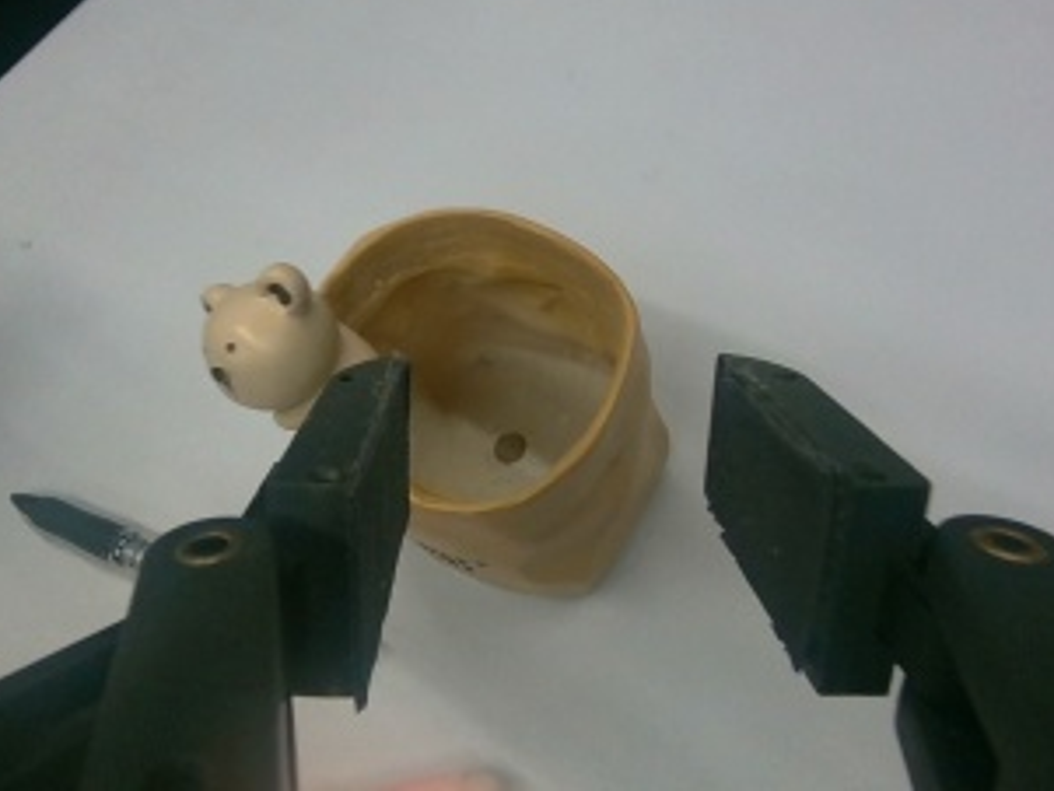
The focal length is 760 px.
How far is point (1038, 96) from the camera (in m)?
0.234
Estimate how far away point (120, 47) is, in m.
0.407
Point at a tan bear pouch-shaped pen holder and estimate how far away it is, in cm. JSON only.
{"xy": [470, 292], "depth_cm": 19.2}
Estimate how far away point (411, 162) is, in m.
0.300
